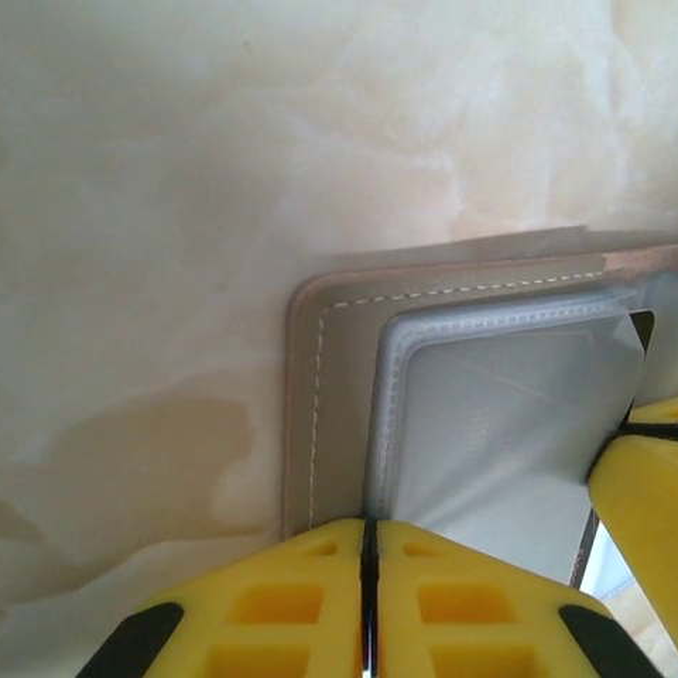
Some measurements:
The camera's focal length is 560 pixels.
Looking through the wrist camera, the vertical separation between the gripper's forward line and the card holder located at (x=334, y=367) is 34 millimeters up.
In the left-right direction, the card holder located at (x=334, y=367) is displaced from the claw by 5 millimeters to the left.
